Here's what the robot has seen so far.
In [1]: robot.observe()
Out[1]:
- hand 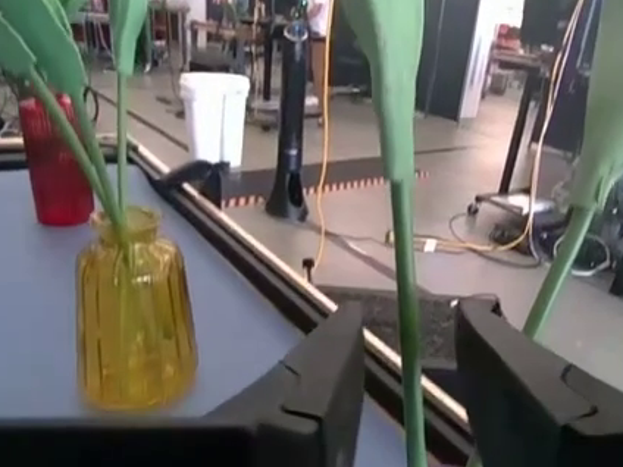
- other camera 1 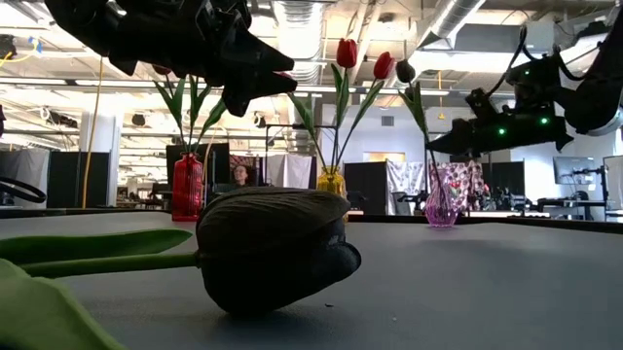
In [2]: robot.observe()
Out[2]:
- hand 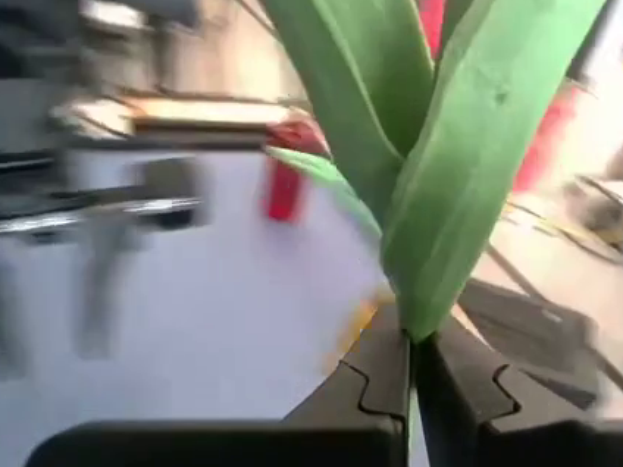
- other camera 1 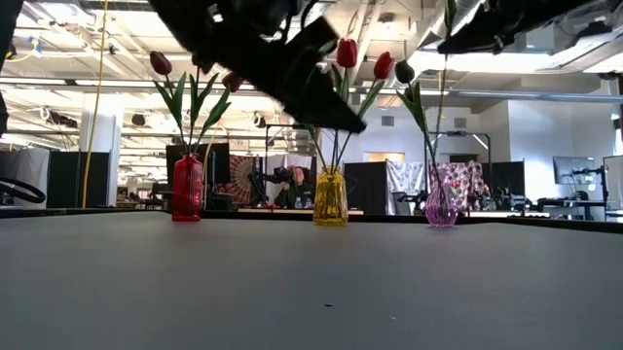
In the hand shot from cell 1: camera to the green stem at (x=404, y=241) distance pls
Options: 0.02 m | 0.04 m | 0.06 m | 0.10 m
0.10 m

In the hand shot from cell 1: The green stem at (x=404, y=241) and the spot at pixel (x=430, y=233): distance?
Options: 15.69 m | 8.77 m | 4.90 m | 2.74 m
2.74 m

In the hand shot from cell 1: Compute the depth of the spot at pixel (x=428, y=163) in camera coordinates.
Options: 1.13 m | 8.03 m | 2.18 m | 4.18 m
4.18 m

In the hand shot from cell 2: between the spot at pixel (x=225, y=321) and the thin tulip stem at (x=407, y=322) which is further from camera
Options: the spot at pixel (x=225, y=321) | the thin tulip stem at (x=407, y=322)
the spot at pixel (x=225, y=321)

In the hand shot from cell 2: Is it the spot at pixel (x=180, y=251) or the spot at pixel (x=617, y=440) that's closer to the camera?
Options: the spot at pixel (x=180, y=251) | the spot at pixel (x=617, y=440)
the spot at pixel (x=617, y=440)

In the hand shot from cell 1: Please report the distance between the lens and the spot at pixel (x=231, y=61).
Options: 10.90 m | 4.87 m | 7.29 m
4.87 m

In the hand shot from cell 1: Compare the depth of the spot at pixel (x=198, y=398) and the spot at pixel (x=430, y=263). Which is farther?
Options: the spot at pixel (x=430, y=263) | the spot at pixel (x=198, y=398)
the spot at pixel (x=430, y=263)

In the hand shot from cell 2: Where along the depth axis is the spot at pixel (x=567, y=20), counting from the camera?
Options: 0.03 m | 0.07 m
0.07 m

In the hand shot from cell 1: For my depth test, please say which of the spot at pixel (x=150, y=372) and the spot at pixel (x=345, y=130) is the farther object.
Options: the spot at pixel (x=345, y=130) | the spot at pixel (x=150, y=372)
the spot at pixel (x=345, y=130)

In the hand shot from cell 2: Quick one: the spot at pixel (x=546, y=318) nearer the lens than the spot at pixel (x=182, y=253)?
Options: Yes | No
No

